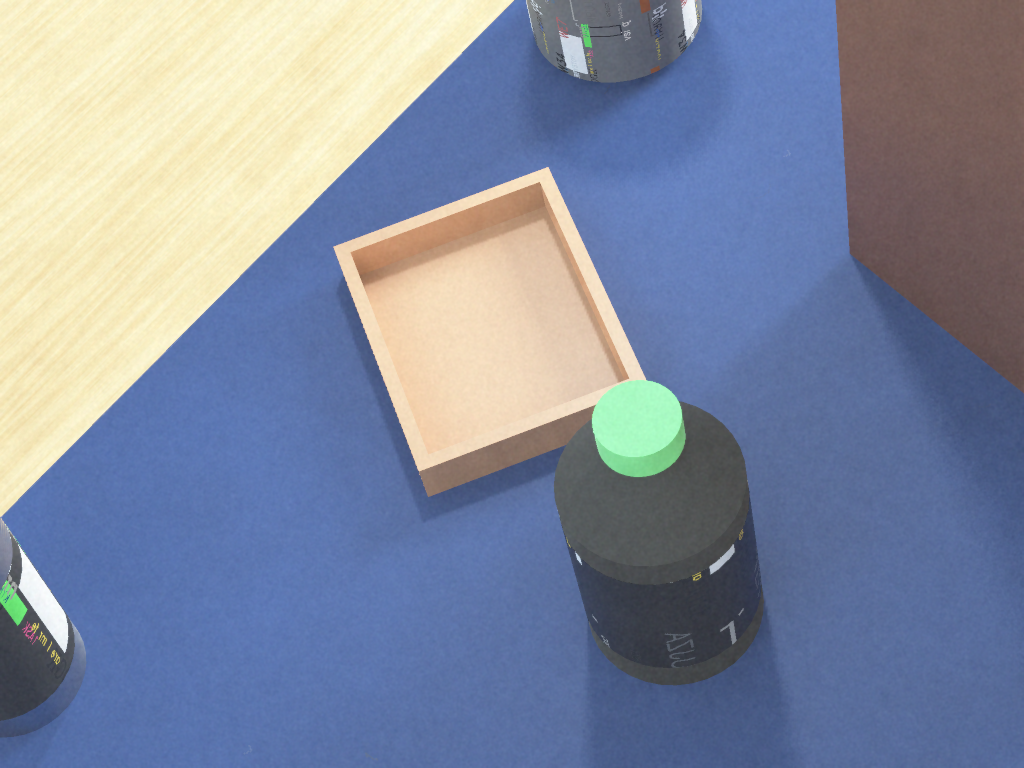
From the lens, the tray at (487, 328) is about ninety-eight centimetres away.
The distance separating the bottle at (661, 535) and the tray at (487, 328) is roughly twenty centimetres.
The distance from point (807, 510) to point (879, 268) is eleven centimetres.
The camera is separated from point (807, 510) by ninety-one centimetres.
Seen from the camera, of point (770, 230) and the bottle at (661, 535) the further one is point (770, 230).
